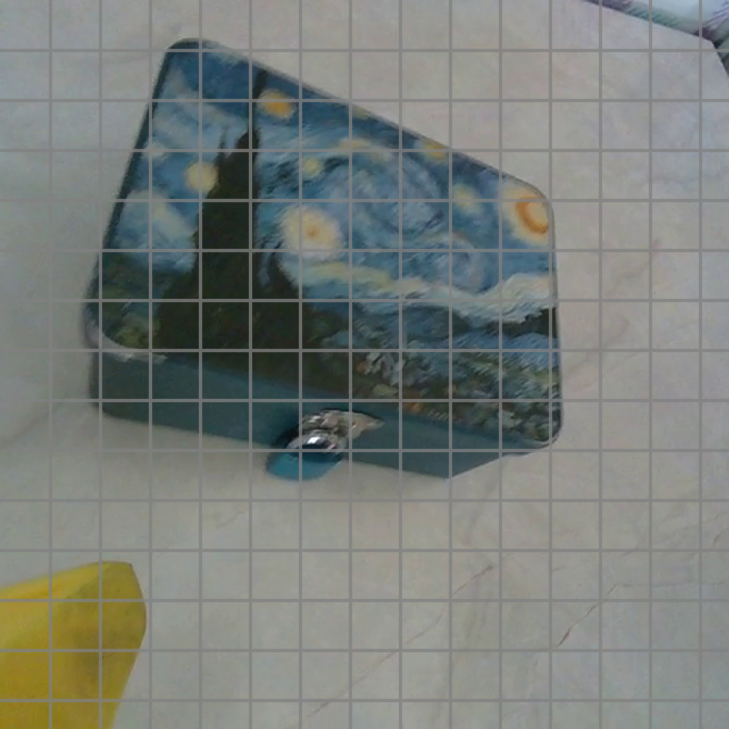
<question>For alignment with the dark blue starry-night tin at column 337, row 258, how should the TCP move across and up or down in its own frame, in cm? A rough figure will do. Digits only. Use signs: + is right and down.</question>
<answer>[-4, -1]</answer>
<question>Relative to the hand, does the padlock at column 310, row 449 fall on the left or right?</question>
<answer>left</answer>
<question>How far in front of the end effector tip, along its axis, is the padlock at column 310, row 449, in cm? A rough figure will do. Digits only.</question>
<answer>13</answer>
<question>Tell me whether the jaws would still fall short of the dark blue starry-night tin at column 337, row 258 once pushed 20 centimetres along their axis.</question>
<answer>no</answer>
